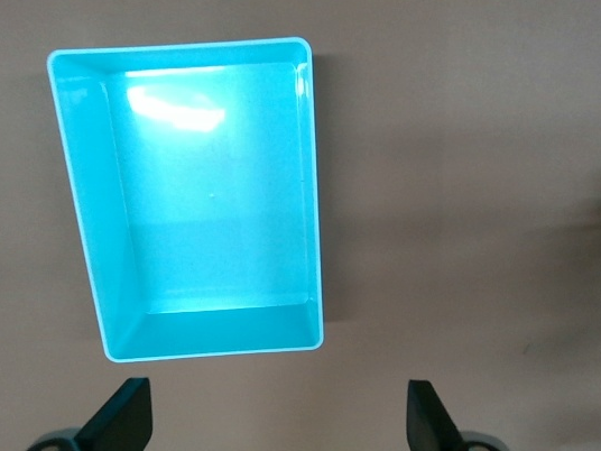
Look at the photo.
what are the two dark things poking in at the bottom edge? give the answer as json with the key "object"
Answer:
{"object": "gripper fingers"}
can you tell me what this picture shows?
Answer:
an empty bright blue plastic bin sits on a plain brownish-grey surface, with two black gripper fingers poking in at the bottom edge.
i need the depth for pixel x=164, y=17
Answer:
0.485 m
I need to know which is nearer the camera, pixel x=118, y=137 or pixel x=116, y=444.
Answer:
pixel x=116, y=444
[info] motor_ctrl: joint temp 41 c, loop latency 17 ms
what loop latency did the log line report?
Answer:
17 ms
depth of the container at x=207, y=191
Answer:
0.534 m
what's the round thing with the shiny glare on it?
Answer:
it's actually rectangular, not round
